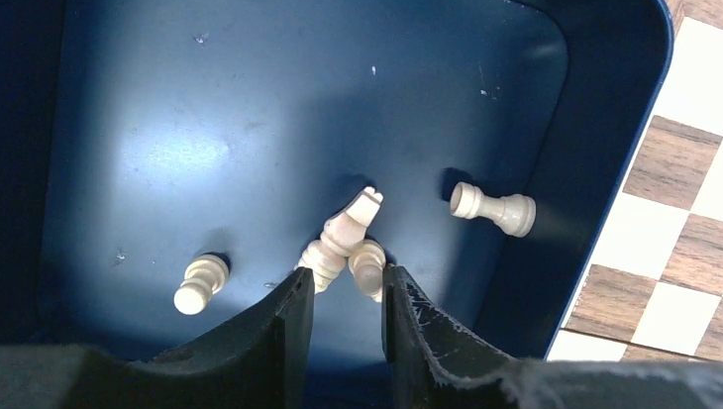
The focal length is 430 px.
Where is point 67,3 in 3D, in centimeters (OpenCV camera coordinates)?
(-10.2, -7.0, 15.0)

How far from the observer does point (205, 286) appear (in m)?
0.160

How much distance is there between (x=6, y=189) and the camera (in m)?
0.143

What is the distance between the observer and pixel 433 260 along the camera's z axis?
182 millimetres

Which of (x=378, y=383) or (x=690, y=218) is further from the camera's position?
(x=378, y=383)

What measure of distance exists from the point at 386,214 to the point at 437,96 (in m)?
0.051

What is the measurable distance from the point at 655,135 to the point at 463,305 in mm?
101

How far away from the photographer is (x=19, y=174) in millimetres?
148

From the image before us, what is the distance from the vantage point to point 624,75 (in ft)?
0.413

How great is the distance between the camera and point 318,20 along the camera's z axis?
156mm

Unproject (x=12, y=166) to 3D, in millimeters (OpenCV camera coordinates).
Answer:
(-115, -12, 143)

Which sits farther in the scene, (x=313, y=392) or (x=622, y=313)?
(x=313, y=392)

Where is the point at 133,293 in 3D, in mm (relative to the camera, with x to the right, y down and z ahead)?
(-95, 37, 180)

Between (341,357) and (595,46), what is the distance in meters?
0.160

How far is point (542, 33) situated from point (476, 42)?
26 millimetres

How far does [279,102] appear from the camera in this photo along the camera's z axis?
0.535ft

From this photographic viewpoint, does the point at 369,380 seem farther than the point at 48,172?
Yes

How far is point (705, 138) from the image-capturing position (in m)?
0.151

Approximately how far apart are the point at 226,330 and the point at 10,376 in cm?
5.8

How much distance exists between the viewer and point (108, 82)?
0.158 m

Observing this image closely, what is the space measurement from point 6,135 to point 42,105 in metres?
0.020
